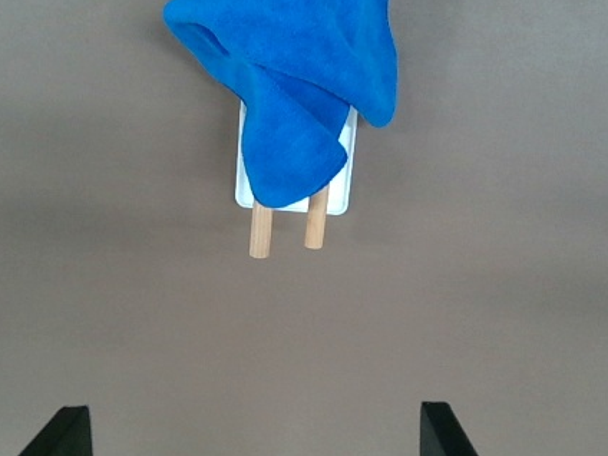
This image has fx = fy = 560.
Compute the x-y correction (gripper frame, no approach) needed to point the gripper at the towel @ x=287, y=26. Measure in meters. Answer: 0.01m to the right and 0.16m up
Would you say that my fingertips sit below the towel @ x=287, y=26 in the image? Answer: yes
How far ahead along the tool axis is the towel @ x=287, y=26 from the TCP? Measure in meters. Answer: approximately 0.20m
